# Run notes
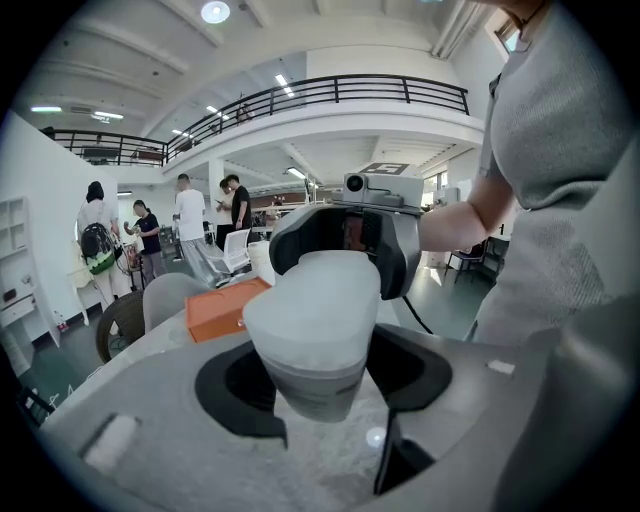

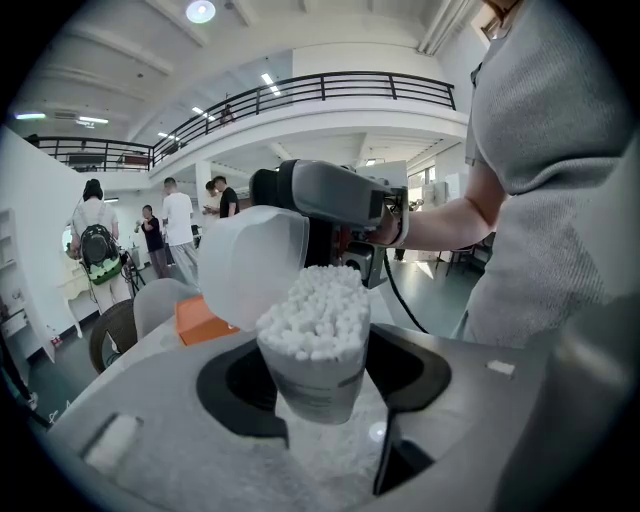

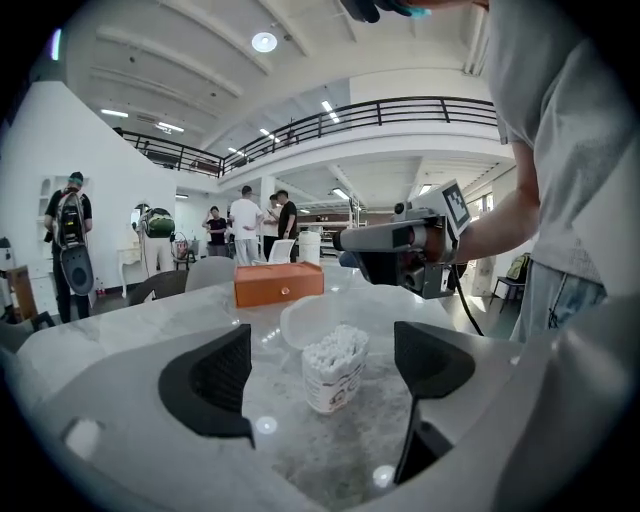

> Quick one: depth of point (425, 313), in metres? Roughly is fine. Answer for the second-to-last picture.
Roughly 1.3 m.
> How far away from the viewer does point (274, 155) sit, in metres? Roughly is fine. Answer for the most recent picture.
3.0 m or so.
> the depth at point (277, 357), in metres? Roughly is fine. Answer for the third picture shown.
Roughly 0.2 m from the viewpoint.
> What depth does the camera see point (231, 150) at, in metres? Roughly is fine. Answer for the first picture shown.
The depth is 2.4 m.
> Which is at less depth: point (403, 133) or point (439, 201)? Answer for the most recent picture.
Point (439, 201) is nearer the lens.
